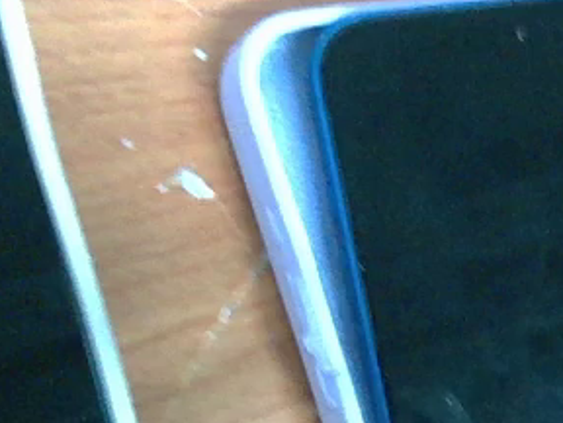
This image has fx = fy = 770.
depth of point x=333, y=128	14 cm
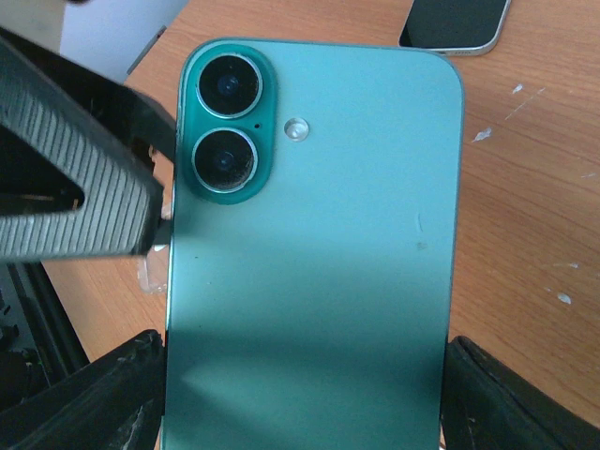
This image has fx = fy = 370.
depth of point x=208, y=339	9 cm
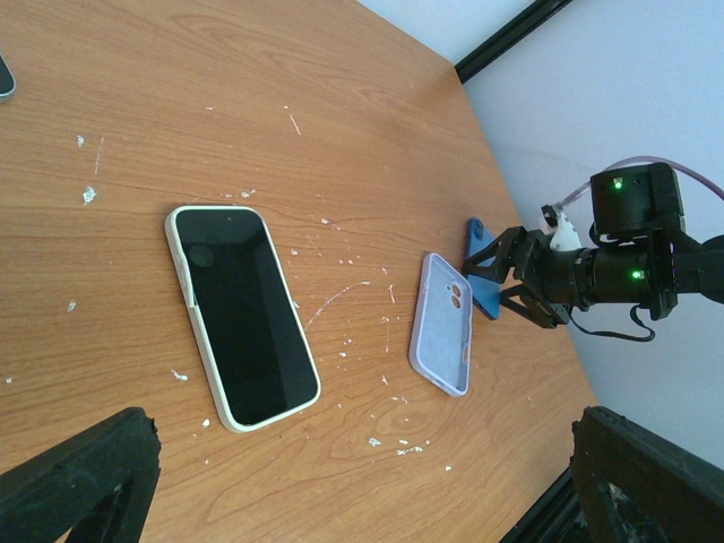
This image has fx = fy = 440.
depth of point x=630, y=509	8 cm
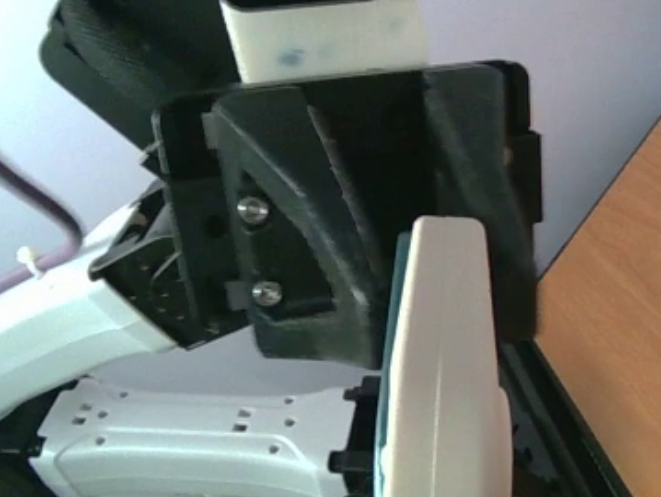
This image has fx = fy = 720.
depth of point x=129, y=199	70 cm
